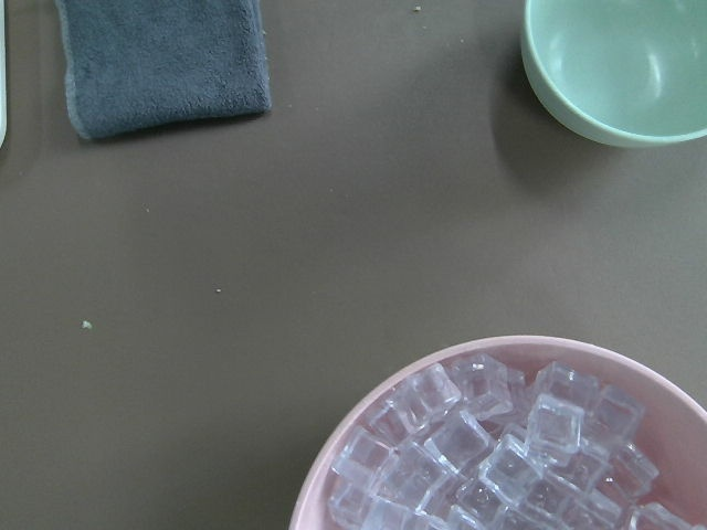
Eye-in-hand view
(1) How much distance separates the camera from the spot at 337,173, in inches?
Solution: 12.6
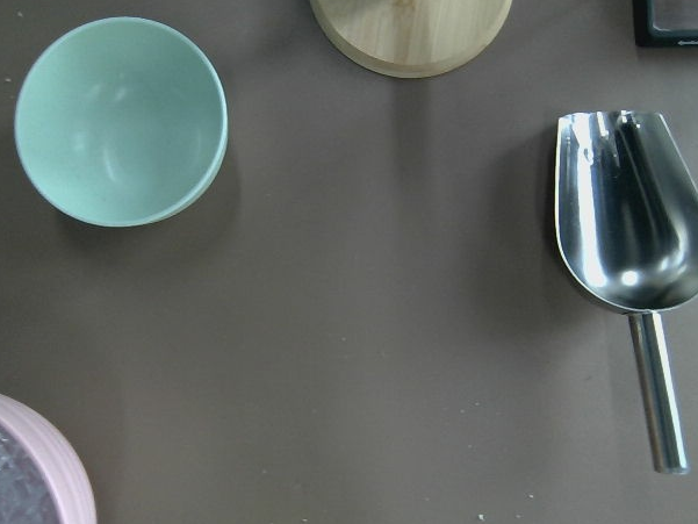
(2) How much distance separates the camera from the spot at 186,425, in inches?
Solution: 14.7
